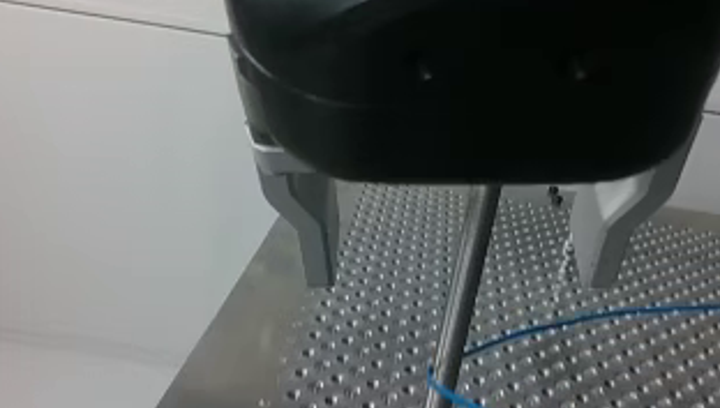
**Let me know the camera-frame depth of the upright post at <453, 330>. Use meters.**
It's roughly 0.279 m from the lens.

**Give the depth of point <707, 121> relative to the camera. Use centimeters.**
113.1 cm or so.

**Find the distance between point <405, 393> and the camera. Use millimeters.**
Around 382 mm.

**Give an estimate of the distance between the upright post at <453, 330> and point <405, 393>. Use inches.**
Roughly 4.6 in in a straight line.

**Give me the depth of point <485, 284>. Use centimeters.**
Somewhere near 51.4 cm.

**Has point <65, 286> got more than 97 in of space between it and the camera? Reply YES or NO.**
NO.

